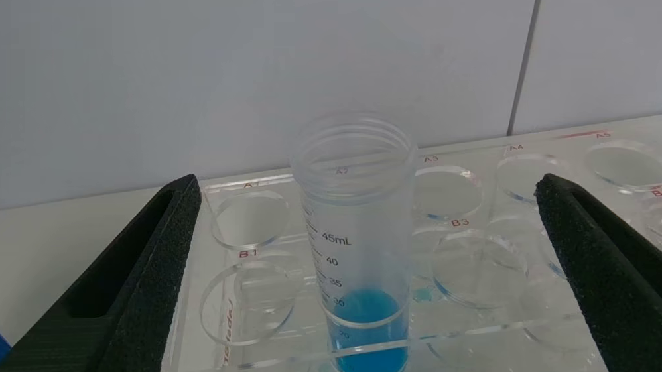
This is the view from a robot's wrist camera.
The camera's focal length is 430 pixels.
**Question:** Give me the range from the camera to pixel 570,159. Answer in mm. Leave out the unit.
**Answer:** 280

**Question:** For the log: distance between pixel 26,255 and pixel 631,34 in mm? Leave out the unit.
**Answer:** 399

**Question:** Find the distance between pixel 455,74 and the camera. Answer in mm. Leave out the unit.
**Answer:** 268

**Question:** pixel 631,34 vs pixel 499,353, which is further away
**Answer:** pixel 631,34

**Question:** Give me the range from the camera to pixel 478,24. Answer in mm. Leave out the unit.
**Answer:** 249

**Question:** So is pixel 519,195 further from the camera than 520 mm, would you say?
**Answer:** no

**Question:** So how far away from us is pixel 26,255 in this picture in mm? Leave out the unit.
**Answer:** 264

